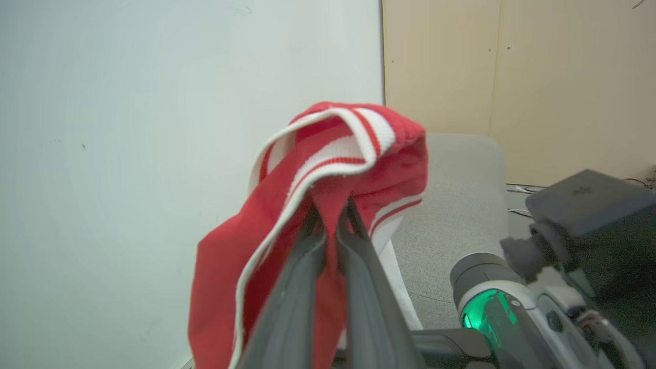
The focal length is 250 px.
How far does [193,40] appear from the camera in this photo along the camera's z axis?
1.681ft

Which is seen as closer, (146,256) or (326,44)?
(146,256)

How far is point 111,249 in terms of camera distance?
0.427m

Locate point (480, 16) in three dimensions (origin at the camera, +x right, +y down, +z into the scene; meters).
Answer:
(0.663, -0.794, 1.048)

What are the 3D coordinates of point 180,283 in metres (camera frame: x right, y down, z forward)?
(-0.332, 0.193, 0.547)

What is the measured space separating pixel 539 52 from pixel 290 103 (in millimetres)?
1104

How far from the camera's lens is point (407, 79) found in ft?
4.182

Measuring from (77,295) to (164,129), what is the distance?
1.071ft

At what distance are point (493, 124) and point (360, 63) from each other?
721mm

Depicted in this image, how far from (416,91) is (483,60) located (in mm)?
318

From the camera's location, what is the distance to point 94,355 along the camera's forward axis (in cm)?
41.3

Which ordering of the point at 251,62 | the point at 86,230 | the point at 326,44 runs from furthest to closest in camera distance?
the point at 326,44 > the point at 251,62 > the point at 86,230

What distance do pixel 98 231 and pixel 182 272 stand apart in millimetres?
192

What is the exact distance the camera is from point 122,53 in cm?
40.9

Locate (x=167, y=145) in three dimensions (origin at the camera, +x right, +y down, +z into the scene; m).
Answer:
(-0.327, -0.104, 0.497)

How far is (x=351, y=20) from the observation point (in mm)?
1069

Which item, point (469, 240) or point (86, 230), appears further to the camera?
point (469, 240)

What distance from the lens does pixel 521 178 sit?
48.62 inches

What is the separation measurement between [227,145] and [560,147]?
144.7cm

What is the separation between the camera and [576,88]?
1.027 meters

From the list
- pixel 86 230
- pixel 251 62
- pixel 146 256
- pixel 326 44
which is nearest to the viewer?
pixel 86 230

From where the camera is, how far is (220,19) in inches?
21.86

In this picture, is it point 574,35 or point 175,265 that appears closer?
point 175,265
